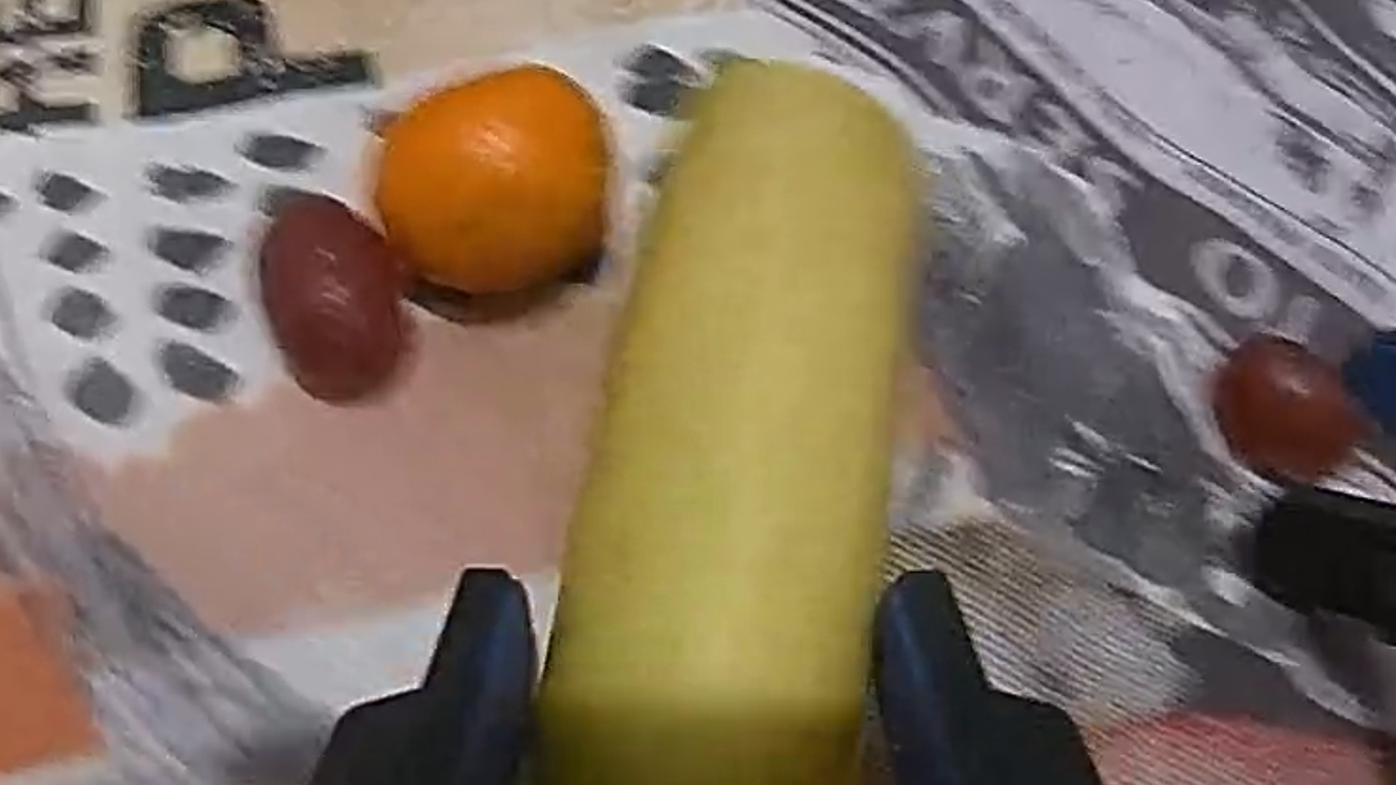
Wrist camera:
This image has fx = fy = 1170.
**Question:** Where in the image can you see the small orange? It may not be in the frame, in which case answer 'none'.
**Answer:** <494, 205>

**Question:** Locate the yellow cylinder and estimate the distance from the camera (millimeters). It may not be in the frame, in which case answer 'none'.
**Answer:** <740, 492>, 119 millimeters

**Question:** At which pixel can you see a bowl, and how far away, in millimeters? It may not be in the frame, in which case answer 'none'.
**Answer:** none

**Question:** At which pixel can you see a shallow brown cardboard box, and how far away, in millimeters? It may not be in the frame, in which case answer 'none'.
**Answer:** none

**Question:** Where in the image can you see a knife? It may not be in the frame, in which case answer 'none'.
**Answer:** none

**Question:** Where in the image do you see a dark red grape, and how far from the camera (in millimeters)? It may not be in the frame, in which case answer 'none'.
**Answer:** <333, 294>, 143 millimeters

